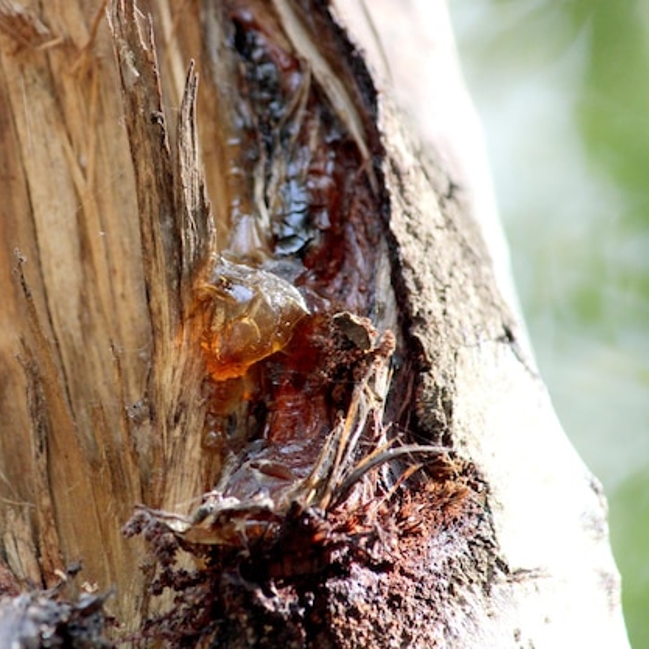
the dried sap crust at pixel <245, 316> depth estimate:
0.291 meters.
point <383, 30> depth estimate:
0.341 meters.
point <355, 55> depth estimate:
0.325 meters.
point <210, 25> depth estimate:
0.337 meters.
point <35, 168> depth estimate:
0.329 meters.
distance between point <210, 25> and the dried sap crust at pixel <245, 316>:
0.075 meters.
